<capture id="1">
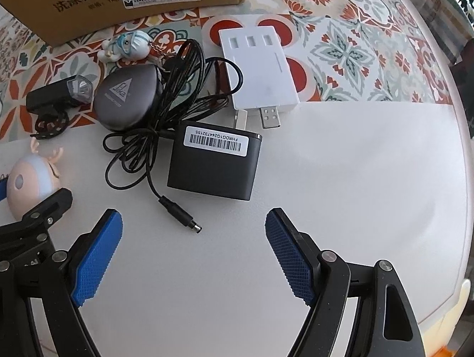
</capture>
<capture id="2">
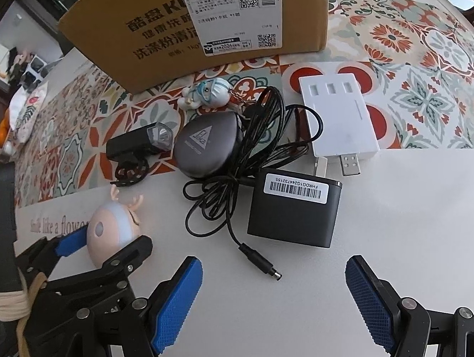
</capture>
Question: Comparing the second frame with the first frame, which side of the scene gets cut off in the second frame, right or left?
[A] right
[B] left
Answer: A

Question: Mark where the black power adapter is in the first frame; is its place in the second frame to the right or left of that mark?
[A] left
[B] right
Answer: B

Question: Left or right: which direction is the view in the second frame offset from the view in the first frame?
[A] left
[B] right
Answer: A

